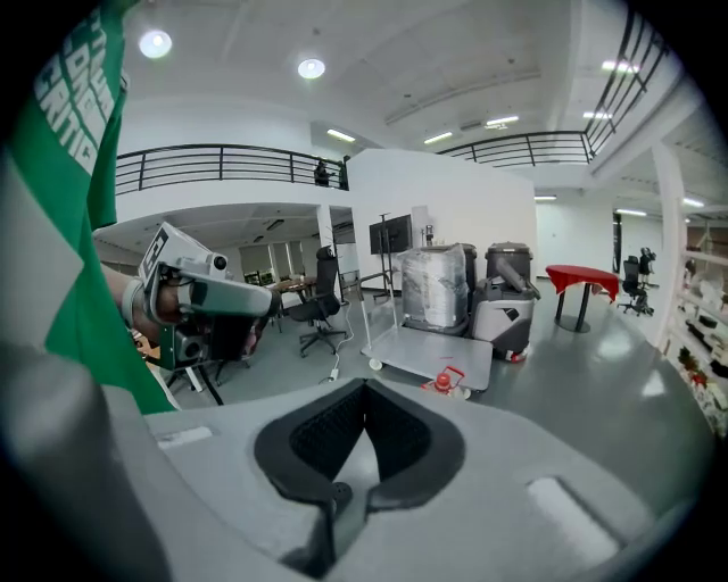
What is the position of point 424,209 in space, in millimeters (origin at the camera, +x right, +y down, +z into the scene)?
(992, -1469, 2666)

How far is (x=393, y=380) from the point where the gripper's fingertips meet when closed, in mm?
1473

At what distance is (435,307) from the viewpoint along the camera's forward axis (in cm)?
173.9

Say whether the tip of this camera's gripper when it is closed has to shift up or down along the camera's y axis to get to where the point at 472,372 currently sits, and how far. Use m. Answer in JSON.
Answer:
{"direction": "down", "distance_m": 0.501}

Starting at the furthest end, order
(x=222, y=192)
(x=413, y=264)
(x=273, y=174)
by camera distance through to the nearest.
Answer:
1. (x=273, y=174)
2. (x=222, y=192)
3. (x=413, y=264)

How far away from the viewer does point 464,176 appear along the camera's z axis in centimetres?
238.5

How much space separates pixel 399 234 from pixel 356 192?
6.403ft

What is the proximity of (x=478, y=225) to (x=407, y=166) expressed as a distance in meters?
1.852

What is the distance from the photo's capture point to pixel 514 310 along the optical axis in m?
1.188

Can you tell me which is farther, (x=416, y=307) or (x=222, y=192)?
(x=222, y=192)

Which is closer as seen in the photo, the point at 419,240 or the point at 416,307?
the point at 416,307

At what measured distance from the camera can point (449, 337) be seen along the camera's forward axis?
63.60 inches

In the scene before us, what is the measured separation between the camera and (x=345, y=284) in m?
5.049

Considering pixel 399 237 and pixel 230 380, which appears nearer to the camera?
pixel 230 380

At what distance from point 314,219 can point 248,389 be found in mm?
5032

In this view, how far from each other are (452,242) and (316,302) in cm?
258.6

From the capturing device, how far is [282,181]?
118.06 inches

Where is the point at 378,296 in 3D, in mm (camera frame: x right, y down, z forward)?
(269, -6, 3838)

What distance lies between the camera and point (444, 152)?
359.5 cm

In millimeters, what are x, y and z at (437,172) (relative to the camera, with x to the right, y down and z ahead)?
(1315, -2301, 2666)

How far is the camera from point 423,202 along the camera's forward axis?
3032 mm

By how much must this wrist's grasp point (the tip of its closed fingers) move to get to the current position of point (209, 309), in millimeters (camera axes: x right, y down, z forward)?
(-138, -41, 22)

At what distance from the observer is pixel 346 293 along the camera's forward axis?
4.697 meters

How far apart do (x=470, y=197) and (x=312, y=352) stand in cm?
341.9

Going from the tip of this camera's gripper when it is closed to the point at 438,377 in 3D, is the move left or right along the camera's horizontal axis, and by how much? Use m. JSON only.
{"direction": "right", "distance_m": 0.342}

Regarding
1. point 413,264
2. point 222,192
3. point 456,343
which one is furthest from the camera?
point 222,192

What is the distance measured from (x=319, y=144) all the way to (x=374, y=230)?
145.34 inches
